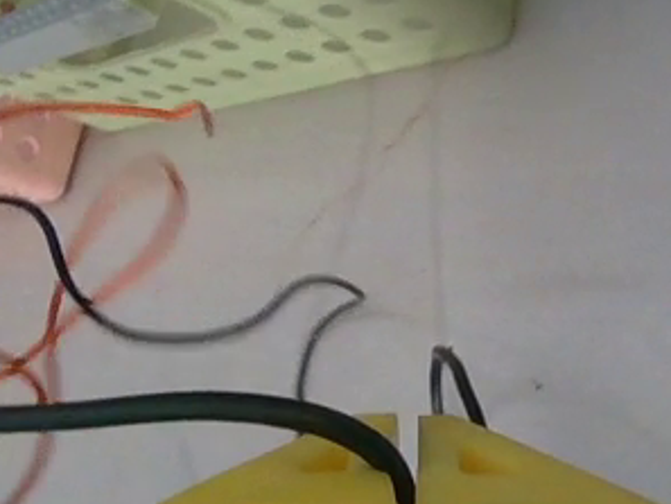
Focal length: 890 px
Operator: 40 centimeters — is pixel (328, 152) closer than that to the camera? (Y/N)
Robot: Y
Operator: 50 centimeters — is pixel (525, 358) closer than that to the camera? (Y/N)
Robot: Y
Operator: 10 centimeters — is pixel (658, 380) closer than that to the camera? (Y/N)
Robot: N
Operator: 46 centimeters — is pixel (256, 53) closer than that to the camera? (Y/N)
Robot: Y
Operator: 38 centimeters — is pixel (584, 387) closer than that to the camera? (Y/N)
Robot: Y
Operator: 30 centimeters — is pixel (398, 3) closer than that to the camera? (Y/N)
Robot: Y
